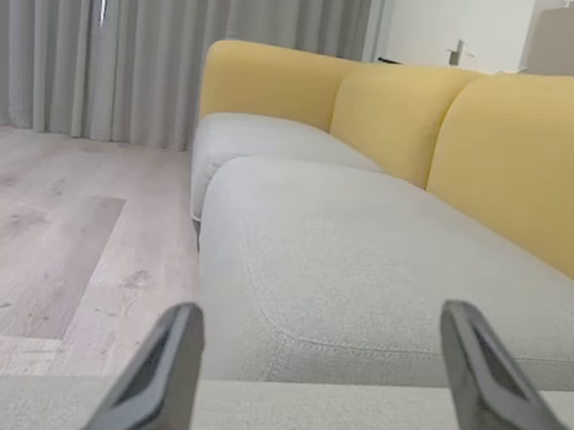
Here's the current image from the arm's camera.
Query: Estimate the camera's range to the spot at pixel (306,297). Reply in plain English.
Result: Around 0.67 m.
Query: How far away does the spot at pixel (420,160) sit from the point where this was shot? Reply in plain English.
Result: 1.75 m or so.
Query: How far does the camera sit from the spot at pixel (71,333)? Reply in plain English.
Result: Roughly 1.23 m from the viewpoint.
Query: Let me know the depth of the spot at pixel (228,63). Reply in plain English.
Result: Roughly 2.79 m.
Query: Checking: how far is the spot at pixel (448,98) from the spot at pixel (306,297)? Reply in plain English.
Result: approx 1.19 m
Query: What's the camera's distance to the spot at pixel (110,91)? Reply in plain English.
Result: Depth: 3.53 m.
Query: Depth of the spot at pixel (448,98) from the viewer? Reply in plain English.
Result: Approximately 1.70 m.
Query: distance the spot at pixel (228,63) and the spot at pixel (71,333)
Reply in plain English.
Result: Around 1.82 m, point to point.
